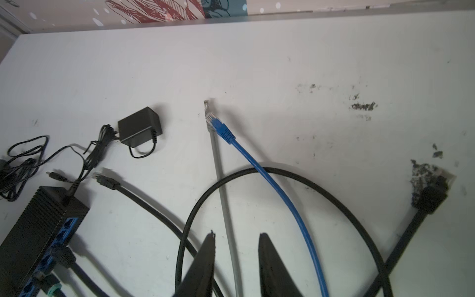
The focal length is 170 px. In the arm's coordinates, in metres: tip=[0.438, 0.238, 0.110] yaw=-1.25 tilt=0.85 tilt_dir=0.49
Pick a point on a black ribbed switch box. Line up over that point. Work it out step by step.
Black ribbed switch box: at (47, 225)
Going straight down, the gripper lands at: (252, 228)
Offset right in the image ≈ -0.250 m
Offset up in the image ≈ 0.004 m
Image right, in the arm's axes = (cos(yaw), sin(yaw)) = (cos(-1.25), sin(-1.25)) = (0.315, -0.949)
Image up, in the arm's axes = (-sin(yaw), cos(yaw)) = (0.949, 0.315)
Move = offset right · image right + offset up · image up = -0.250 · (0.315, -0.949) + 0.004 · (0.949, 0.315) = (-0.075, 0.239) m
Goal = tip + move = (0.438, 0.238) + (-0.075, 0.239) = (0.363, 0.477) m
Distance to move = √((-0.075)² + 0.239²) = 0.250 m
Lined up already (within 0.02 m)? 0.250 ≥ 0.02, so no
